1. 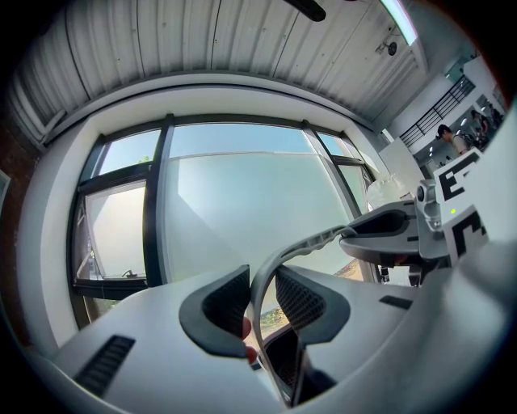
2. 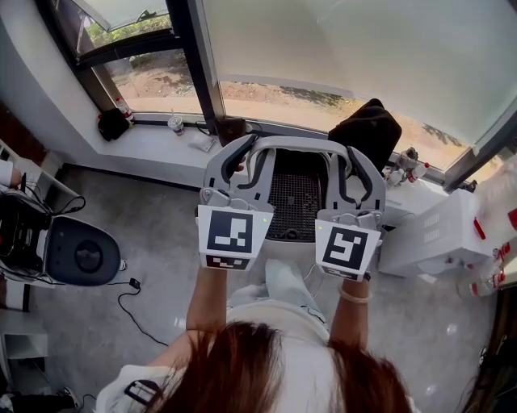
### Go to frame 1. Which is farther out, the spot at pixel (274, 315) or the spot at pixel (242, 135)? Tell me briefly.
The spot at pixel (242, 135), I'd say.

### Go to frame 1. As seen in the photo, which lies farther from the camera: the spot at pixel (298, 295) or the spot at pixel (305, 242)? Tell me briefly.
Looks like the spot at pixel (305, 242).

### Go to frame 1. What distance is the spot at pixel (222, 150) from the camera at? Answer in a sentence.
That's 100.9cm.

